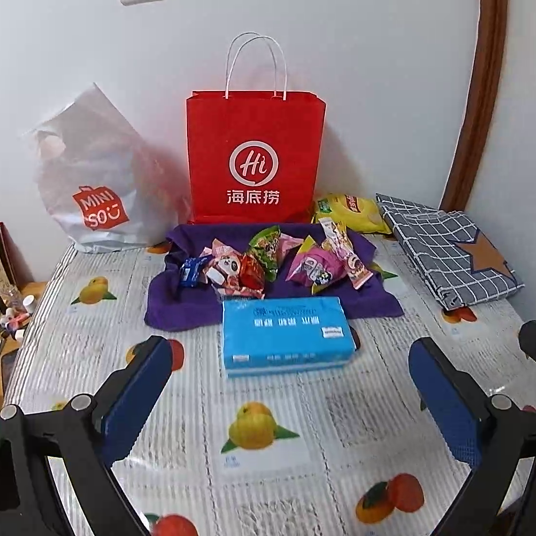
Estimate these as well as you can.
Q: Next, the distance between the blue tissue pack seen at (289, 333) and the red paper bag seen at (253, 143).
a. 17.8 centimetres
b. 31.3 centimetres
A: b
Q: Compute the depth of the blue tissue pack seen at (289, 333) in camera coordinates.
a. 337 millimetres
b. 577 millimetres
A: a
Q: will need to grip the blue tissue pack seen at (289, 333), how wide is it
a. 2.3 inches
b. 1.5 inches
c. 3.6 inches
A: c
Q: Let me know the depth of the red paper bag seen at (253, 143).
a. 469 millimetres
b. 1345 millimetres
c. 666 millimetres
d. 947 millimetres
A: a
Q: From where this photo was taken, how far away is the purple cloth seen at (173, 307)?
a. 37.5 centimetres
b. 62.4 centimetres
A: a
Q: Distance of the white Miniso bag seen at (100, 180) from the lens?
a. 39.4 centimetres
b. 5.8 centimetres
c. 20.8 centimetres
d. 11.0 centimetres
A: a
